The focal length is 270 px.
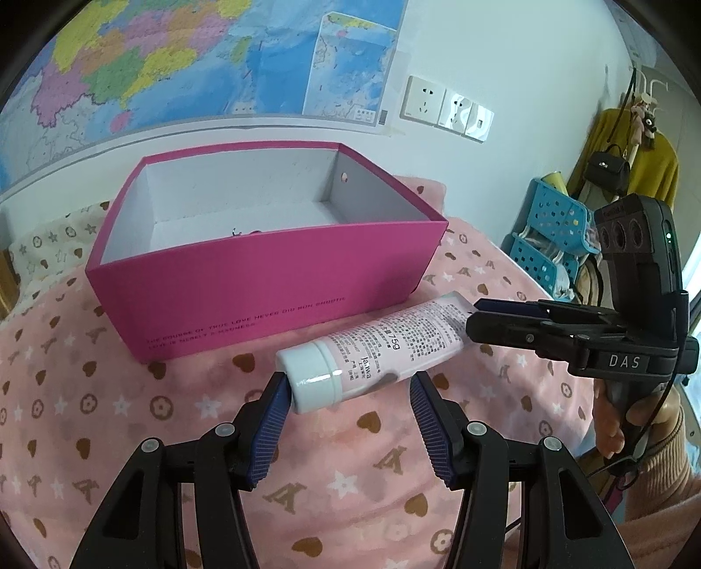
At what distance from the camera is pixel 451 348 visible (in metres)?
0.15

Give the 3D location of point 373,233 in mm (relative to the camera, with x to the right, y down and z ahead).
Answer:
(17, -56, 198)

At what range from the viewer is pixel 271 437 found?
0.286ft

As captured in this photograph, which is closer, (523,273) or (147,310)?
(147,310)

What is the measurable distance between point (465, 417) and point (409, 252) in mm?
177

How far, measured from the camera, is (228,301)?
0.18 metres

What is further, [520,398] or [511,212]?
[511,212]

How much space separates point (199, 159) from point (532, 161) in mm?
857

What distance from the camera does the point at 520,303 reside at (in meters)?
0.17

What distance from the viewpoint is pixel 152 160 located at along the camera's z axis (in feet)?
0.77

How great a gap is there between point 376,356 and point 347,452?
0.09 m

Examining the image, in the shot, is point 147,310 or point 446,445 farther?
point 147,310

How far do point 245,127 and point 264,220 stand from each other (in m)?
0.15

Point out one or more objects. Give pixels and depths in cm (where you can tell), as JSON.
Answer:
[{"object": "open magenta box", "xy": [263, 280], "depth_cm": 18.2}, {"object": "yellow garment", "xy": [653, 166]}, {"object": "pink patterned cloth", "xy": [131, 407], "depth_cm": 14.8}]

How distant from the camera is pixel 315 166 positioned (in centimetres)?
36.8

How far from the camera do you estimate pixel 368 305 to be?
0.27 metres

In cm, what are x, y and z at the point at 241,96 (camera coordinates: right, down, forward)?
(-15.2, -29.2, 26.2)

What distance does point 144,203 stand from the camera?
0.811 ft
